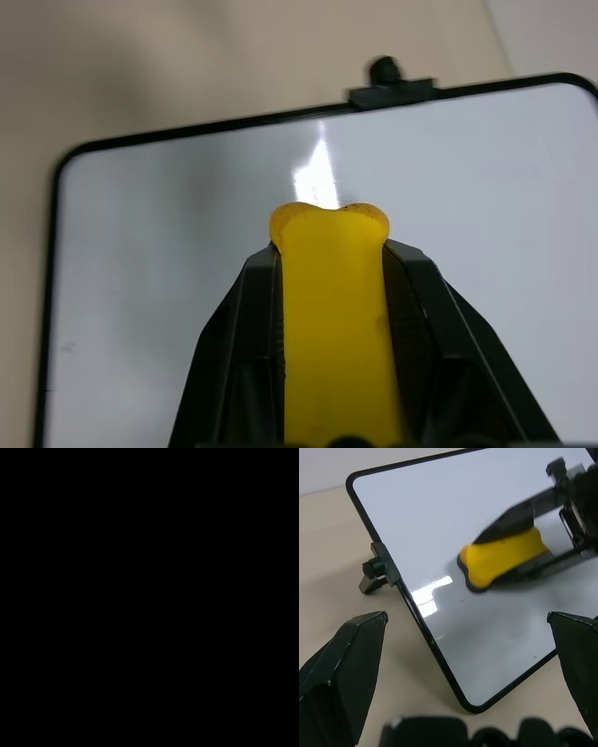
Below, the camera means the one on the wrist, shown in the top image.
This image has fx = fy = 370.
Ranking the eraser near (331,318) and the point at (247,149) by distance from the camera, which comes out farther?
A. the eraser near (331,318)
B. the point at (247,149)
B
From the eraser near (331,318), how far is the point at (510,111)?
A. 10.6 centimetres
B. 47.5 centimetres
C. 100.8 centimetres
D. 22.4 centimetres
A
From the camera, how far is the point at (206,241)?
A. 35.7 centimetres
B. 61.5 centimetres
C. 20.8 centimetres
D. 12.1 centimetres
D
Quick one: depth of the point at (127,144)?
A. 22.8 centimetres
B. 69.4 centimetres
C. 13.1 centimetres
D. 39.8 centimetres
C
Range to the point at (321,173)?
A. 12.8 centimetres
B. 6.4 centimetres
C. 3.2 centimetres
A
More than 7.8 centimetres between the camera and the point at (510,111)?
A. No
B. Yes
B
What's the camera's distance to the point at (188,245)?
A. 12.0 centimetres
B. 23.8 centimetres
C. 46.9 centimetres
A
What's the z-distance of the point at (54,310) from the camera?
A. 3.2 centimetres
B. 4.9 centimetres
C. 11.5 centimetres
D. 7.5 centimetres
C
